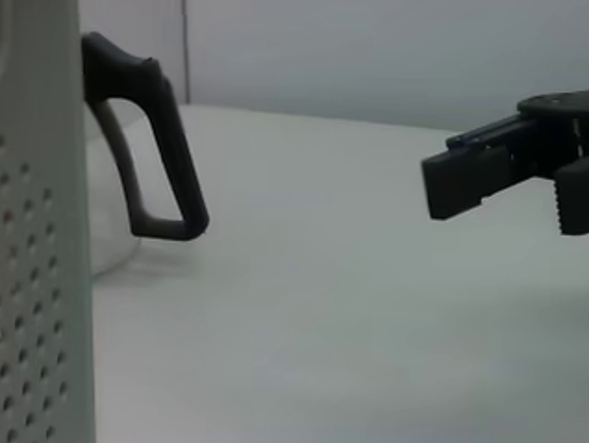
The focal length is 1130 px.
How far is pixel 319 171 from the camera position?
0.764m

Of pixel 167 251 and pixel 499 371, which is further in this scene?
pixel 167 251

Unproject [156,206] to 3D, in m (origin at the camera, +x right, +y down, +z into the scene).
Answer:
(-0.081, -0.009, 0.675)

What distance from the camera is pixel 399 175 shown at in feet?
2.479

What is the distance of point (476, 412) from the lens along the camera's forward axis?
450mm

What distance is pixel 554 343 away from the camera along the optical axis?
1.673 feet

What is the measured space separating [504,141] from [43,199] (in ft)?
0.481

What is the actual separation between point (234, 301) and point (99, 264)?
0.269ft

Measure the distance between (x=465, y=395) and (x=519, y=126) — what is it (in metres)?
0.140

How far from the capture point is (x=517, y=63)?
2.924ft

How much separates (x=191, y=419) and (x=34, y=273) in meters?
0.143

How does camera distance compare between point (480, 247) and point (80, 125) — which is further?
point (480, 247)

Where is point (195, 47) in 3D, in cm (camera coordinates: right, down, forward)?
(-8.2, -14.4, 95.6)

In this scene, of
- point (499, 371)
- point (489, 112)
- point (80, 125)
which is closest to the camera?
point (80, 125)

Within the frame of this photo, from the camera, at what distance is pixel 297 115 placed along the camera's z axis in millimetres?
910

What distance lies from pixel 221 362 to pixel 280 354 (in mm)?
27

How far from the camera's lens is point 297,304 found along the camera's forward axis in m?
0.551

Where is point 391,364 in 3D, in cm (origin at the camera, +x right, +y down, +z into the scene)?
(4.3, 6.3, 49.2)

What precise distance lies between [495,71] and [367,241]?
0.316 m

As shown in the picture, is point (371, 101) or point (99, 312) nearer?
point (99, 312)

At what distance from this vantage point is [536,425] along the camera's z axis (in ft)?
1.444

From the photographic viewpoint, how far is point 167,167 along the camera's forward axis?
1.848 ft

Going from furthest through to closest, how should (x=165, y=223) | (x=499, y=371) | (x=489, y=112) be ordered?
(x=489, y=112) → (x=165, y=223) → (x=499, y=371)
